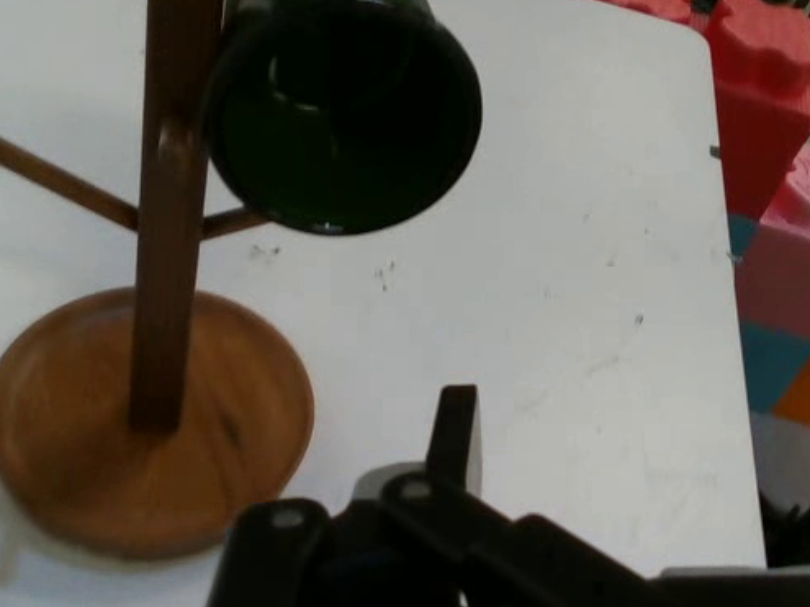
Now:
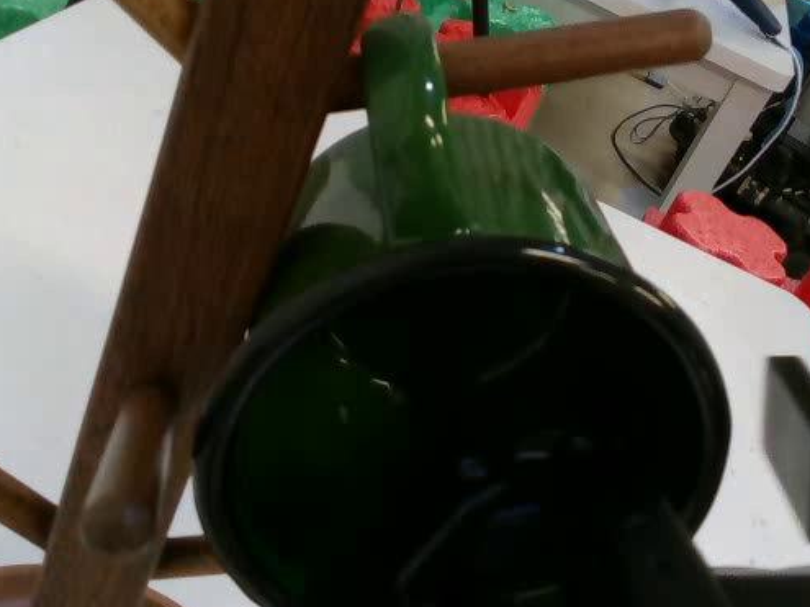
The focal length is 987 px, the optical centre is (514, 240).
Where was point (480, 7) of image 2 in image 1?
out of view
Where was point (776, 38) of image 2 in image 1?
out of view
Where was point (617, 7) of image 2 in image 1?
out of view
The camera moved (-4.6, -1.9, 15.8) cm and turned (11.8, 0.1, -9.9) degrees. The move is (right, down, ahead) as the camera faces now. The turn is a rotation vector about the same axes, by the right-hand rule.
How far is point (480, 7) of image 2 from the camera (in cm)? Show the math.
Match in image 1: out of view, so can't triangulate
Estimated depth ≈ 93.3 cm
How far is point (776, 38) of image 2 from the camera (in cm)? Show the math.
Match in image 1: out of view, so can't triangulate
Estimated depth ≈ 136.2 cm
